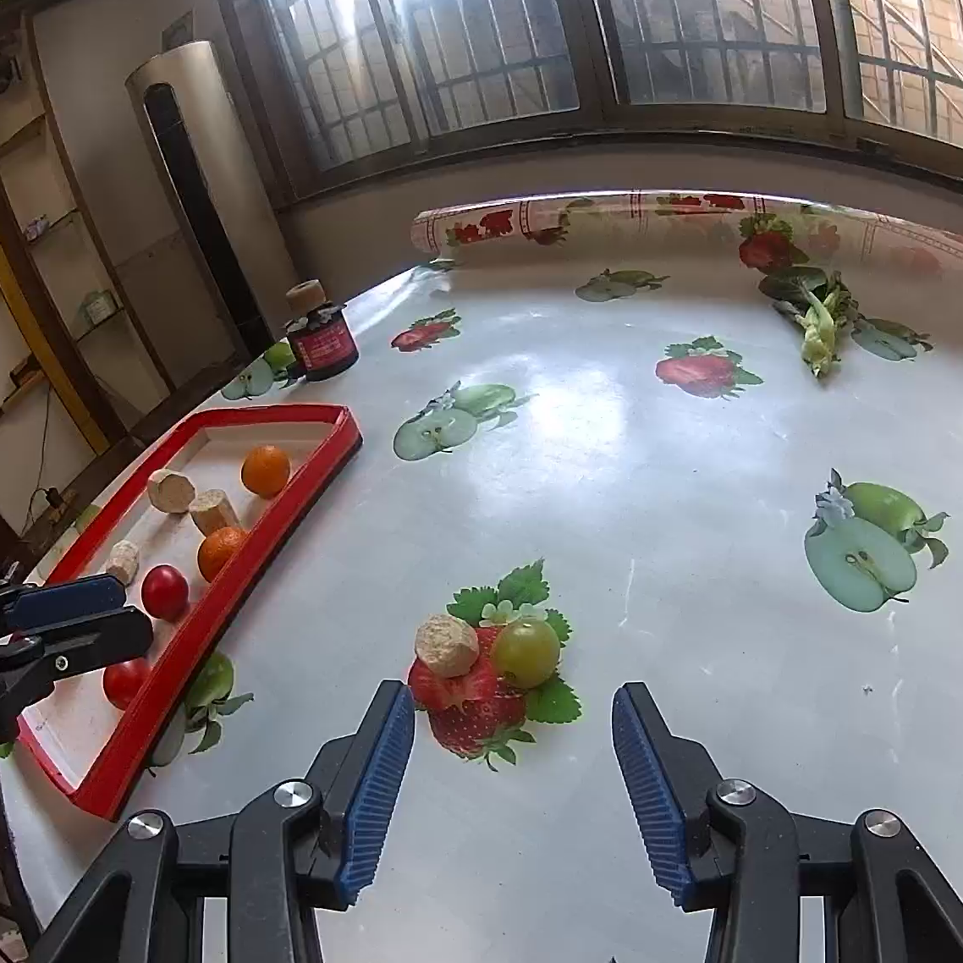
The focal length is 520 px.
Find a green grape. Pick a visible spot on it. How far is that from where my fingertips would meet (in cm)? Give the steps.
Where the fingertips would meet: at (513, 703), depth ~ 12.9 cm
Green grape: at (526, 652), depth ~ 19.1 cm
Ahead = object depth - fingertip depth = 19.1 - 12.9 = 6.2 cm
Right of the fingertips ~ 0.5 cm
Down from the fingertips ~ -0.2 cm
Total distance = sqrt(ahead**2 + right**2 + down**2) = sqrt(6.2**2 + 0.5**2 + (-0.2)**2) = 6.2 cm
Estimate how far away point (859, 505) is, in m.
0.23
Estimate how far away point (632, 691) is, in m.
0.11
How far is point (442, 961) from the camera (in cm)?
13.7
